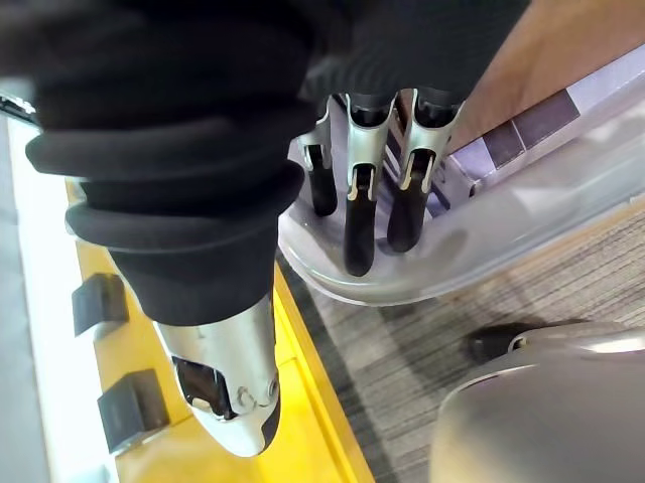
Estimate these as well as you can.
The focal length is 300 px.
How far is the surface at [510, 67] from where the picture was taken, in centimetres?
13.4 centimetres
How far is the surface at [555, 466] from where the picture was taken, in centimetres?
10.9 centimetres
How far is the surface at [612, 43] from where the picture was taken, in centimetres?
13.3 centimetres
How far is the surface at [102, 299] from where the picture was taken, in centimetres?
59.6 centimetres
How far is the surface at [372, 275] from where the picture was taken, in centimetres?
15.0 centimetres
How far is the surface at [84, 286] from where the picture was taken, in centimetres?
60.3 centimetres
